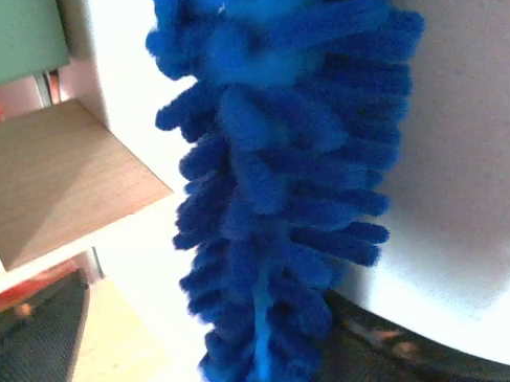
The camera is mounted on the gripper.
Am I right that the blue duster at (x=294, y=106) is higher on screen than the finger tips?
Yes.
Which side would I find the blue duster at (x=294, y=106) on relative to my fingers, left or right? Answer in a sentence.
From the hand's current position, the blue duster at (x=294, y=106) is to the right.
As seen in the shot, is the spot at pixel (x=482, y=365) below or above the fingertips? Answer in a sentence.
In the shot, the spot at pixel (x=482, y=365) is below the fingertips.
